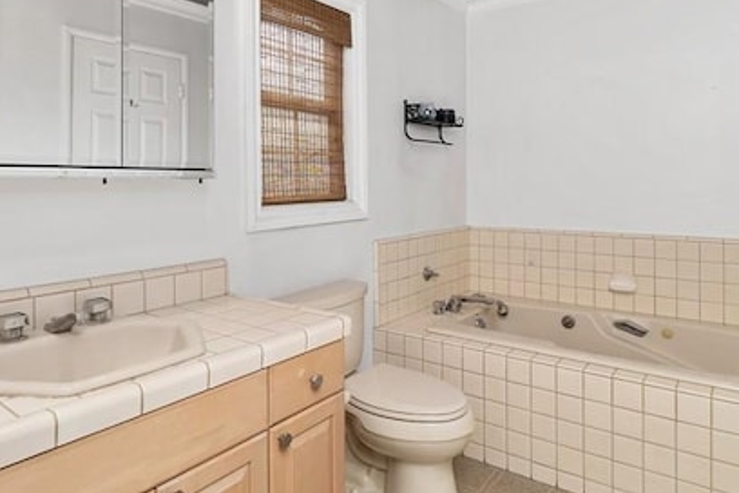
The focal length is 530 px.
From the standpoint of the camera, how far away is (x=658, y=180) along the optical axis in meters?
2.92

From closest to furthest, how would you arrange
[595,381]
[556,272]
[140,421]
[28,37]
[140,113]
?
[140,421] → [28,37] → [140,113] → [595,381] → [556,272]

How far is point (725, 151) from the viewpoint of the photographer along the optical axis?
8.93 feet

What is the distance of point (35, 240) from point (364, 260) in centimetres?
152

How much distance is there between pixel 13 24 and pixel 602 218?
2.93 metres

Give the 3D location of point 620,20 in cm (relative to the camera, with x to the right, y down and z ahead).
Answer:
(142, -128, 292)

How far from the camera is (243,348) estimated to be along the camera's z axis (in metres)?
1.35

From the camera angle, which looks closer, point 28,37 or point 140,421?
point 140,421

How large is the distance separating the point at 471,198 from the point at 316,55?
1.58 meters

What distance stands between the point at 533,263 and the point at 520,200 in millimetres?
402

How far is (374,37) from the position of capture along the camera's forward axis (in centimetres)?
263

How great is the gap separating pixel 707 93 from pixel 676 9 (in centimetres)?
48

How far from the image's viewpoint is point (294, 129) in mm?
2322

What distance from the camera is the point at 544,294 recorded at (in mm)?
3312

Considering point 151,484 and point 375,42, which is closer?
point 151,484

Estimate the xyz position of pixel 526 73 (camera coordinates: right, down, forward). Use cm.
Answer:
(98, -109, 326)

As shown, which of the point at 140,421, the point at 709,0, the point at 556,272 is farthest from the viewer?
the point at 556,272

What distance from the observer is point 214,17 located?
1.81 meters

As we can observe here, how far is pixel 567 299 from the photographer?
323 centimetres

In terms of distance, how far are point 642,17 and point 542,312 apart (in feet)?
5.73

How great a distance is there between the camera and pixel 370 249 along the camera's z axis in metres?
2.72

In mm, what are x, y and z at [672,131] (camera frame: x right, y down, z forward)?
(1637, -628, 2849)

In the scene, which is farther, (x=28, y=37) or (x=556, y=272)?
(x=556, y=272)
